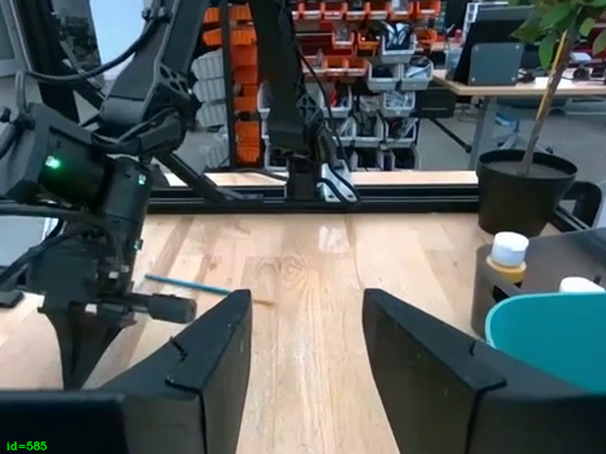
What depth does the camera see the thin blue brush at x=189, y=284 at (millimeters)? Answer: Relative to the camera, the thin blue brush at x=189, y=284 sits at a depth of 497 mm.
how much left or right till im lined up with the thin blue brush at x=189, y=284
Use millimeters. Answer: To be in line with the thin blue brush at x=189, y=284, the fingertips should slide 101 mm to the left.
